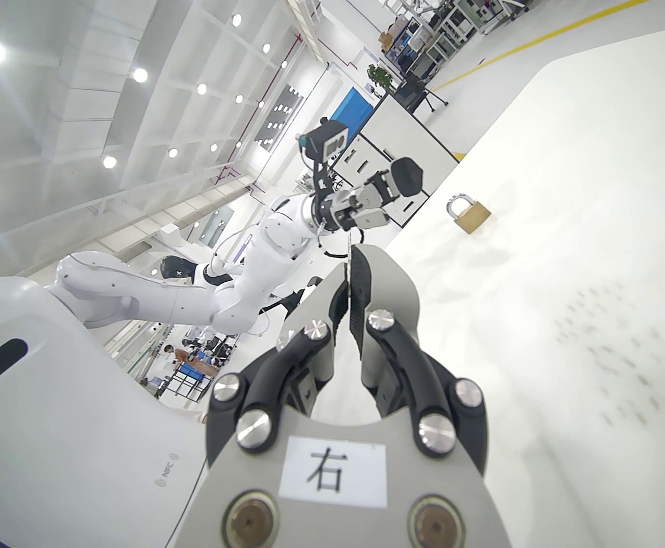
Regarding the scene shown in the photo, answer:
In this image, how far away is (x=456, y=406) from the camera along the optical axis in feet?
0.208

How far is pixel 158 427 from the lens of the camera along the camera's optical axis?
0.314 meters

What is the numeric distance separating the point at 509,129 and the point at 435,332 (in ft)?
1.267

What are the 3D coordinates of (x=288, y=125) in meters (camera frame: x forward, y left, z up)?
(5.499, 1.124, 3.045)

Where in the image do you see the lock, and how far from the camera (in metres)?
[468, 215], 0.361 metres

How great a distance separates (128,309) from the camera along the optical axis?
0.454 meters

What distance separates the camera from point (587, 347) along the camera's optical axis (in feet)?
0.564

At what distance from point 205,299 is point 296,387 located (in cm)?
52.6

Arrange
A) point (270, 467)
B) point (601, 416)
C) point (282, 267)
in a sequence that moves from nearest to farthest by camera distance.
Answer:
1. point (270, 467)
2. point (601, 416)
3. point (282, 267)

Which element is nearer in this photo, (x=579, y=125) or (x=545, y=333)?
(x=545, y=333)

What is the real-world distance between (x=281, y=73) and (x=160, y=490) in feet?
21.736

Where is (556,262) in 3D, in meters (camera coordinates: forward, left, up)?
(0.229, -0.204, -0.001)

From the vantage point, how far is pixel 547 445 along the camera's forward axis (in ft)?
0.524

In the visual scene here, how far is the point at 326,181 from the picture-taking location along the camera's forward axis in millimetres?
376

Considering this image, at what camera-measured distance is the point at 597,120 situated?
0.897ft

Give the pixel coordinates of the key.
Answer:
(353, 247)

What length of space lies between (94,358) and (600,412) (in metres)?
0.532

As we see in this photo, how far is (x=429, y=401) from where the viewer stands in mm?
61
